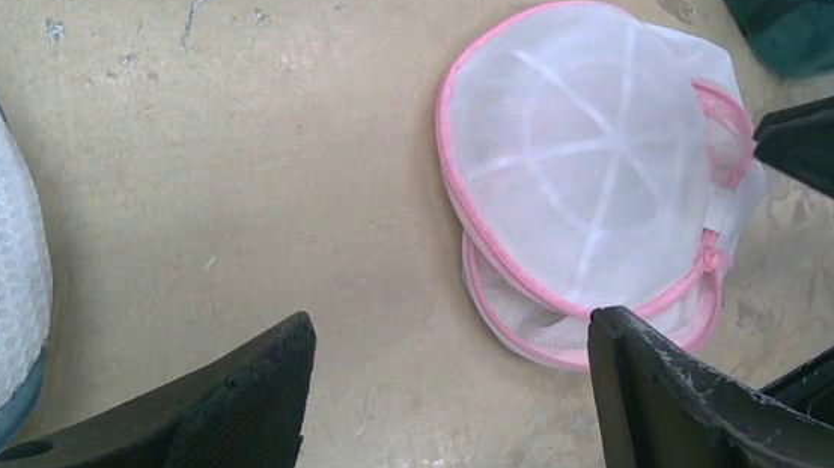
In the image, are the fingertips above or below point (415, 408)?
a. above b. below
a
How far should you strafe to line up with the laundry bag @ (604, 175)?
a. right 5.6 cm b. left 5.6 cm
a
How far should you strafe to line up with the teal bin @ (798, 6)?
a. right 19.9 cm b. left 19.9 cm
a
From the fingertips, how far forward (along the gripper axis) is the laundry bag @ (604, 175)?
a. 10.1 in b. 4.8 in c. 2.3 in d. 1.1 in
b
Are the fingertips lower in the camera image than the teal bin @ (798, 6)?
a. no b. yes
b
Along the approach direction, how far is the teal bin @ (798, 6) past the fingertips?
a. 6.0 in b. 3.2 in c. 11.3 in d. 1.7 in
c
